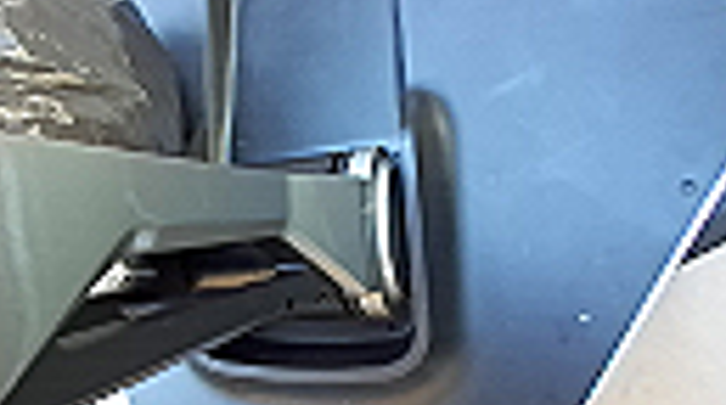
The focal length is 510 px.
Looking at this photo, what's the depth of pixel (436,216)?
~15.5 inches
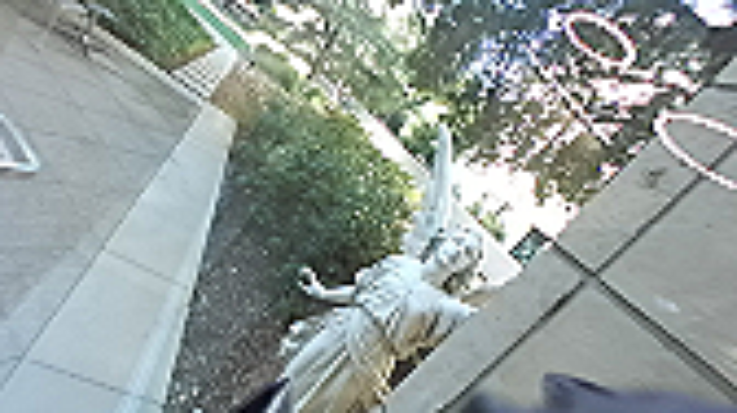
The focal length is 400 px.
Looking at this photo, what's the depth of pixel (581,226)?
~25.1 inches
